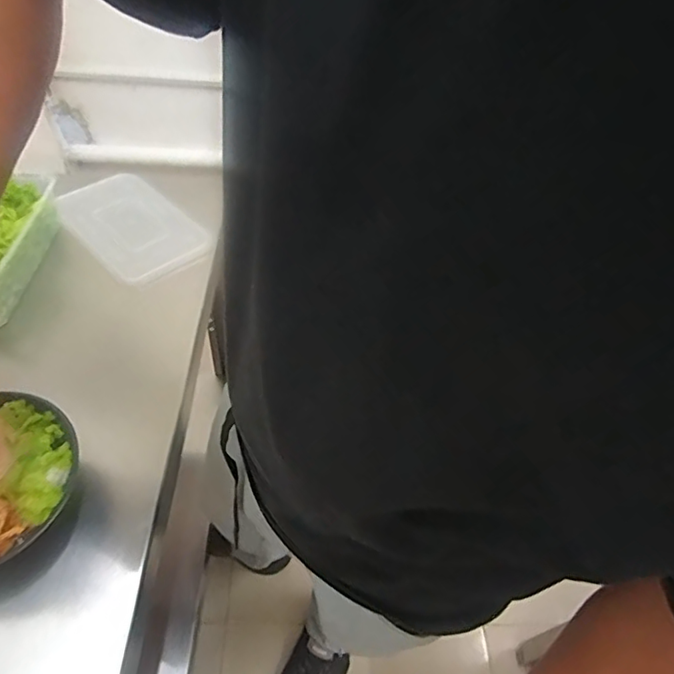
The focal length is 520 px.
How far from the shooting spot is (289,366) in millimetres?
437

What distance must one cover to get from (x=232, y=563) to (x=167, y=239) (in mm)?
791

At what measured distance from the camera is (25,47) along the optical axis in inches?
11.65

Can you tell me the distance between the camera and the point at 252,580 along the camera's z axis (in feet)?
3.95

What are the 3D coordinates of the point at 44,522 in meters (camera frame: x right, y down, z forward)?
(-0.263, 0.166, 0.468)

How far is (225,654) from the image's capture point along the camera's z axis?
3.673ft

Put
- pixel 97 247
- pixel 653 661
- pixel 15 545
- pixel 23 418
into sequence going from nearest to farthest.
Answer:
pixel 653 661 → pixel 15 545 → pixel 23 418 → pixel 97 247

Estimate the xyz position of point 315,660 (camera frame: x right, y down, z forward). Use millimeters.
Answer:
(-43, 638, 1030)

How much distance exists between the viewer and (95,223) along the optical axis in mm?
785

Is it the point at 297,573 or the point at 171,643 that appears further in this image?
the point at 297,573

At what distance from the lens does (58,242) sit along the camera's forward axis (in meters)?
0.77

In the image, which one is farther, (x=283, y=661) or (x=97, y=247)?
(x=283, y=661)

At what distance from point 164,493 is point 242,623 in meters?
0.76

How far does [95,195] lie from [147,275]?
19.7 centimetres

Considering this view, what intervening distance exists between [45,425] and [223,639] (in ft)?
2.75

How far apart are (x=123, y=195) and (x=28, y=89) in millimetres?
557

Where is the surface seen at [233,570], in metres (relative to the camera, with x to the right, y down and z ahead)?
(-0.239, 0.536, 1.199)

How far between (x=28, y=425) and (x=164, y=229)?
37.8cm

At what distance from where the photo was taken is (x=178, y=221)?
2.636 ft

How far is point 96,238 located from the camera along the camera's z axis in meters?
0.76

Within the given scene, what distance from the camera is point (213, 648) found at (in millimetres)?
1117

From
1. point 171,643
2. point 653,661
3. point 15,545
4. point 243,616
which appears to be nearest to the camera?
point 653,661
